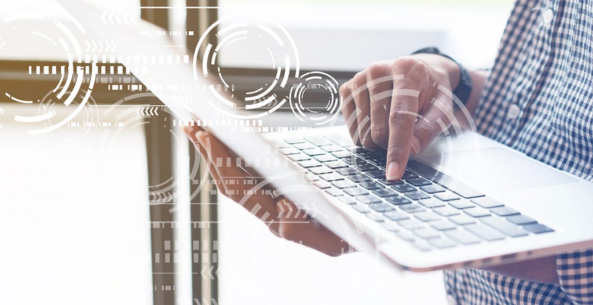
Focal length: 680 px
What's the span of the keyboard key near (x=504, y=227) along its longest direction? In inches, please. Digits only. 1.5
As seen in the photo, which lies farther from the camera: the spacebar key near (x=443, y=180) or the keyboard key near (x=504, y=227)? spacebar key
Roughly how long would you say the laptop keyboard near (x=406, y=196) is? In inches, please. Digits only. 9.8
